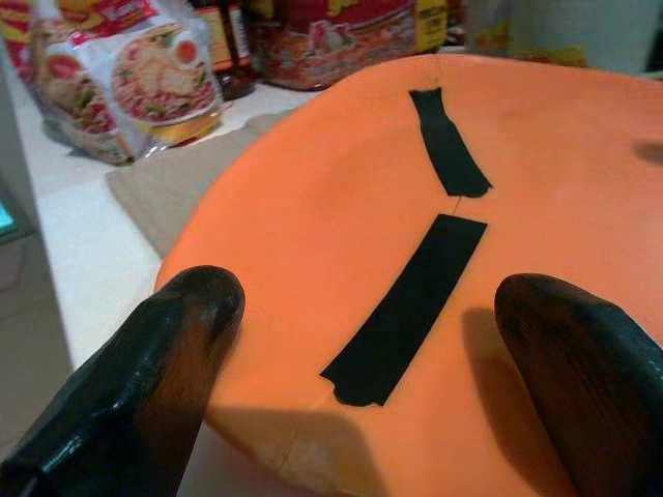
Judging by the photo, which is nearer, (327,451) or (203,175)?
(327,451)

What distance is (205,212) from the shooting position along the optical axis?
14.2 cm

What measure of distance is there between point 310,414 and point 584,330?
0.183 ft

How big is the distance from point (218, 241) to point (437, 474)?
8.9 cm

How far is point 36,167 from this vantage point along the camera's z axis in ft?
0.94

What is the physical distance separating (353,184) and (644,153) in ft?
0.34

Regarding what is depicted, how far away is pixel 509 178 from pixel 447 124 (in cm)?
4.4

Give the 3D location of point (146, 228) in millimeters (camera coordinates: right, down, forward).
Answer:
(-89, -10, 198)

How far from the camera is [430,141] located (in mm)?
172

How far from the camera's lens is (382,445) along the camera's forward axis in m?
0.09

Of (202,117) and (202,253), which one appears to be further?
(202,117)

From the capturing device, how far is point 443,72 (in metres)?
0.21

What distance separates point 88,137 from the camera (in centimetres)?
26.0

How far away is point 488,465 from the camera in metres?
0.08

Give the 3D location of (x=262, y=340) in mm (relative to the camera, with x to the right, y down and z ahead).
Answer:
(-18, 23, 106)

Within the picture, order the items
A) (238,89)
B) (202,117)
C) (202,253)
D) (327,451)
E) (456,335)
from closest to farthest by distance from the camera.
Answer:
(327,451), (456,335), (202,253), (202,117), (238,89)

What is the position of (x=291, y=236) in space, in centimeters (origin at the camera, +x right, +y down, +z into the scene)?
(-1.4, -0.4, 13.5)

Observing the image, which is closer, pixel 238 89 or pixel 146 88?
pixel 146 88

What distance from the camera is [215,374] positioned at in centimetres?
8.8

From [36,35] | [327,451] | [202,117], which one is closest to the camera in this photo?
[327,451]

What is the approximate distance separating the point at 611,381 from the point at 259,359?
71 millimetres

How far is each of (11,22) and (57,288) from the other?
20.8 centimetres

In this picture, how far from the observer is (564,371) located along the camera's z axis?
0.07 metres
